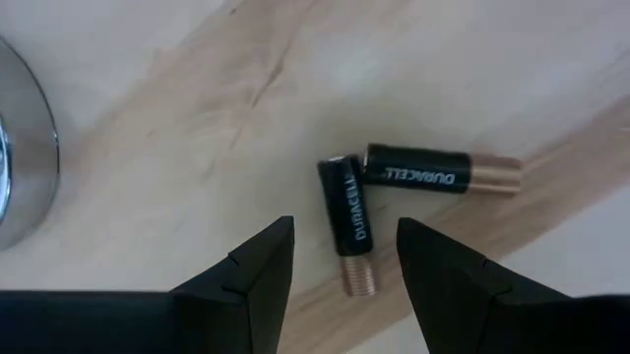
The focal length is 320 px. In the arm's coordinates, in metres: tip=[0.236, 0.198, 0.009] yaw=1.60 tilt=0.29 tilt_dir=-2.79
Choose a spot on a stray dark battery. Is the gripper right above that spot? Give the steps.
Stray dark battery: pixel (340, 168)
Going straight down, the gripper lands at: (347, 235)
Offset right in the image ≈ -0.002 m
Offset up in the image ≈ 0.023 m
Image right, in the arm's axes = (cos(yaw), sin(yaw)) = (cos(1.60), sin(1.60)) = (-0.029, 1.000)
Image up, in the arm's axes = (-sin(yaw), cos(yaw)) = (-1.000, -0.029)
Move = offset right * image right + offset up * image up = -0.002 * (-0.029, 1.000) + 0.023 * (-1.000, -0.029) = (-0.023, -0.003) m
New position = tip + move = (0.236, 0.198) + (-0.023, -0.003) = (0.213, 0.195) m
Length of the move = sqrt((-0.023)^2 + (-0.003)^2) = 0.023 m
Lined up (within 0.02 m)? 0.023 >= 0.02, so no
